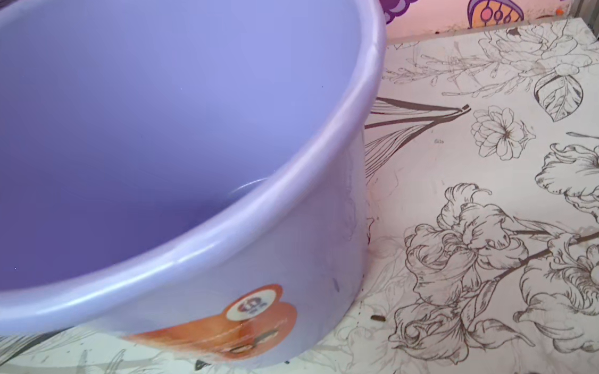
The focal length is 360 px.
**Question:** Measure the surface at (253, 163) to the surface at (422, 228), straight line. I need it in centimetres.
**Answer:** Estimated: 15.0 centimetres.

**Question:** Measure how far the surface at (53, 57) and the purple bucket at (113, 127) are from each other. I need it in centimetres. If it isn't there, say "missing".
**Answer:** 4.6 centimetres

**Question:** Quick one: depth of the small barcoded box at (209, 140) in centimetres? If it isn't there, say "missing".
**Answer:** missing

